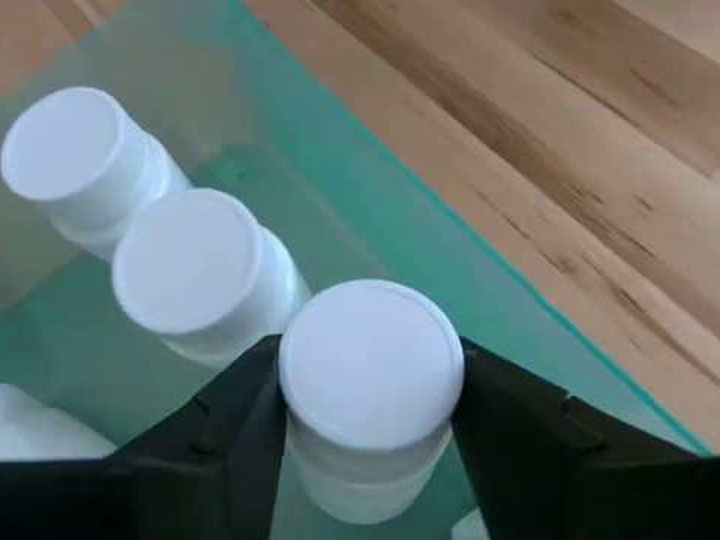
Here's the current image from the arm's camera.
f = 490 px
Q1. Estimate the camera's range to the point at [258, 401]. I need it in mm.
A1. About 73 mm

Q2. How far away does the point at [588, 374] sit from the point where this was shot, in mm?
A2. About 160 mm

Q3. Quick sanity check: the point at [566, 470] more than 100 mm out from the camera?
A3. No

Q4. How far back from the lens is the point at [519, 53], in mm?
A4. About 207 mm

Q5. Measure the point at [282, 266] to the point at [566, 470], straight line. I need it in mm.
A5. About 76 mm

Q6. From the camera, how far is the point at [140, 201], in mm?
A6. About 127 mm

